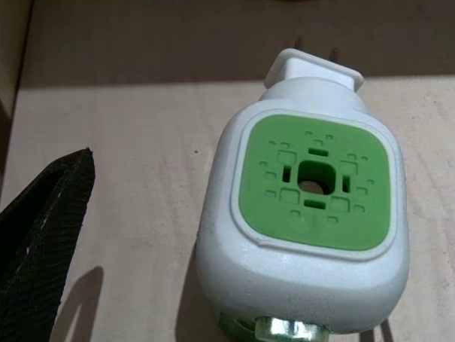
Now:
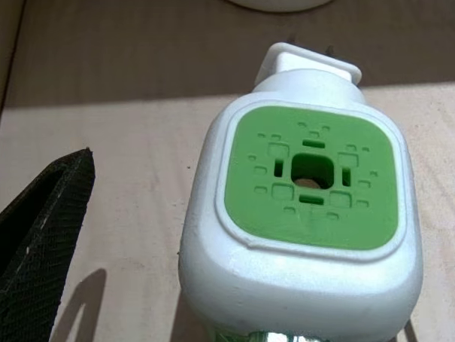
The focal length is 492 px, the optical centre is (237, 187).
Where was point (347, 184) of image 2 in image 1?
[346, 190]
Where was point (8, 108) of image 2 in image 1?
[24, 88]
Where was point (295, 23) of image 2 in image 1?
[301, 10]
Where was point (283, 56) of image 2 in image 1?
[292, 61]
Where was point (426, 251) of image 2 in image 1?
[414, 240]
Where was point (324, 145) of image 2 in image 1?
[327, 153]
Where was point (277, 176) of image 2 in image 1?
[285, 181]
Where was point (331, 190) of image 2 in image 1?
[332, 196]
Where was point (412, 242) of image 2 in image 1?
[401, 244]
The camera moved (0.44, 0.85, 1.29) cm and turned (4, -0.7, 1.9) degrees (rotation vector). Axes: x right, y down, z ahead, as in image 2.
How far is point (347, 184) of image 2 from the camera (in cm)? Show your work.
In image 1: (346, 190)
Lens distortion: small
Without the rotation = (346, 190) rotated by (-4, 0.7, -1.9) degrees = (353, 221)
Shift in y = 221 - 184 = 37 px
Pixels from centre = 221 - 187 = 34 px
Depth = (focal length · move down - pixels from centre · move ahead) / shift = (492 · 0.85 - 34 · 1.29) / 37 = (418.2 - 43.86) / 37 = 374.34 / 37 = 10.1 cm
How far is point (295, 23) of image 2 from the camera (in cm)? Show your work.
In image 1: (301, 10)
Lens distortion: small
Without the rotation = (301, 10) rotated by (-4, 0.7, -1.9) degrees = (300, 46)
Shift in y = 46 - 23 = 23 px
Pixels from centre = 46 - 187 = -141 px
Depth = (focal length · move down - pixels from centre · move ahead) / shift = (492 · 0.85 - (-141) · 1.29) / 23 = (418.2 - (-181.89)) / 23 = 600.09 / 23 = 26.1 cm
